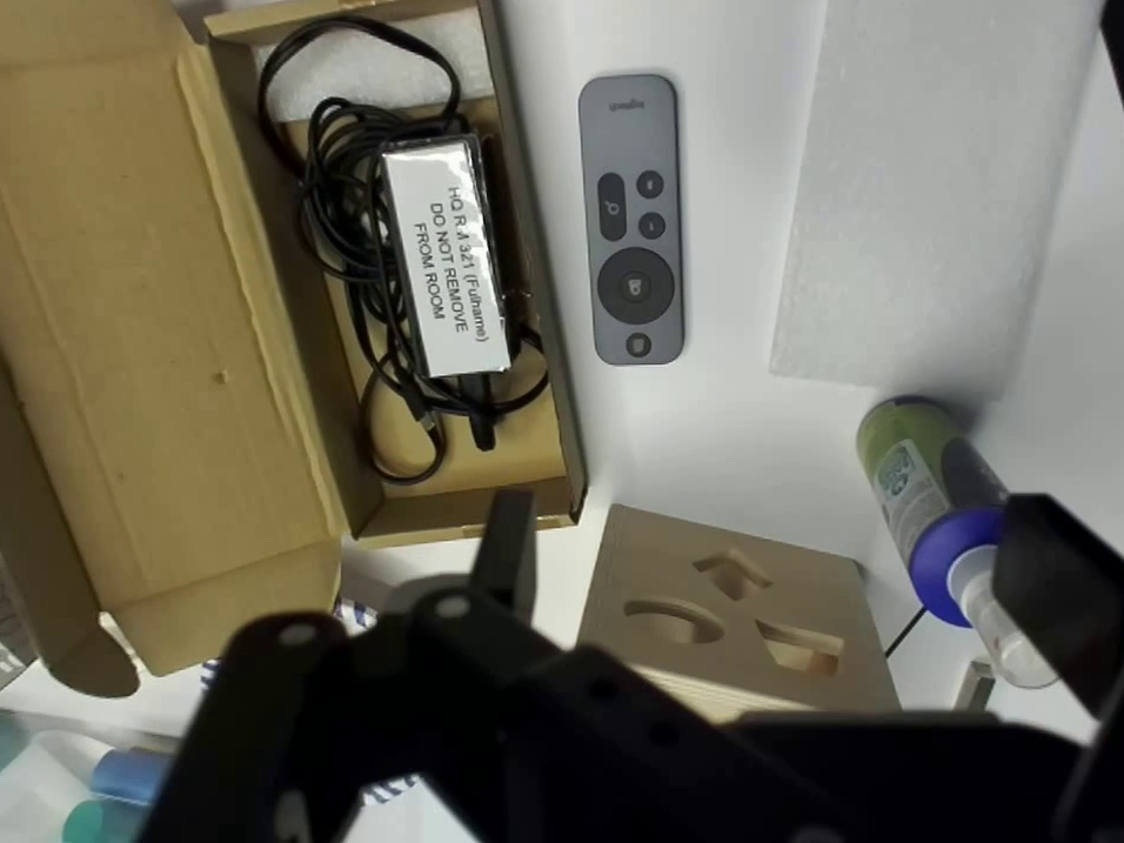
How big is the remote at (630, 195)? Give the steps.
Actual size ~ 13.8 cm
Edge pixels: (626, 75), (637, 363)
Apparent size = sqrt((637 - 626)**2 + (363 - 75)**2) = 288 px
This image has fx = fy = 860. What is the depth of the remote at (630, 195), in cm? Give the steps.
Depth = focal length * actual size / apparent size = 860 * 13.8 / 288 = 41.2 cm
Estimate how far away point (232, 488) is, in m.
0.431
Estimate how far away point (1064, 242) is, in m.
0.405
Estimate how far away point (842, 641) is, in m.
0.402
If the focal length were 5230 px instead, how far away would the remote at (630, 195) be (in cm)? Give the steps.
Depth = focal length * actual size / apparent size = 5230 * 13.8 / 288 = 250.6 cm
